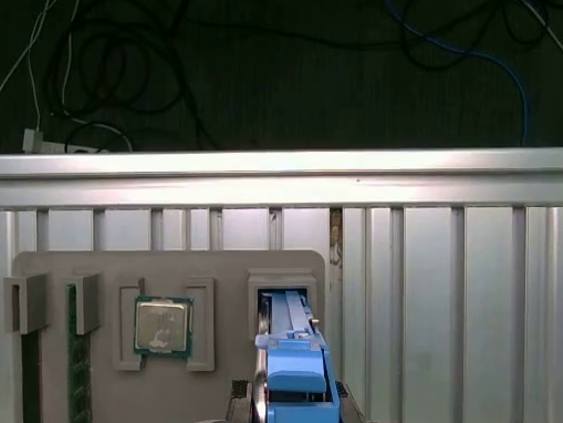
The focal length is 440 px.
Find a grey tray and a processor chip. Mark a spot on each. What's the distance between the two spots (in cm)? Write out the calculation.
Grey tray: pixel (226, 268), depth ≈ 28.3 cm
Processor chip: pixel (163, 327), depth ≈ 27.4 cm
Difference in the image plane ≈ 5.3 cm
Depth difference = 28.3 − 27.4 = 0.9 cm
Total distance = √(difference in the image plane² + depth difference²) = √(5.3² + 0.9²) = 5.4 cm
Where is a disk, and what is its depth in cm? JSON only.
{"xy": [287, 319], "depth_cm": 18.0}
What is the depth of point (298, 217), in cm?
29.1
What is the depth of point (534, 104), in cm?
110.1
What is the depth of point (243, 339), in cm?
28.3
